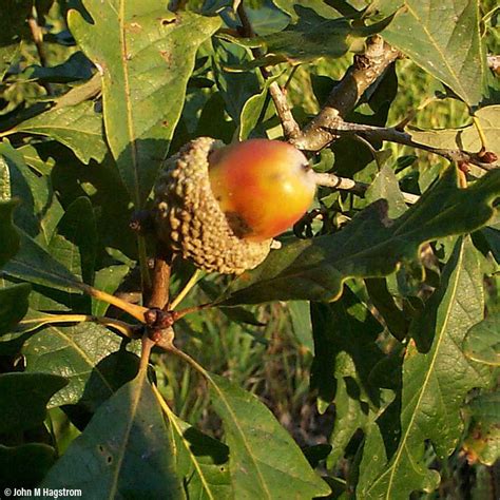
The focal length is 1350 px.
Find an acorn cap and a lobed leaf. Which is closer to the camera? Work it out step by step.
Acorn cap: at (199, 214), depth ≈ 24.8 cm
Lobed leaf: at (306, 39), depth ≈ 27.7 cm
Comparison: 24.8 < 27.7
Closer: acorn cap
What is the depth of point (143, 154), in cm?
27.4
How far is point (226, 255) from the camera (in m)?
0.253
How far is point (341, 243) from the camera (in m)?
0.256
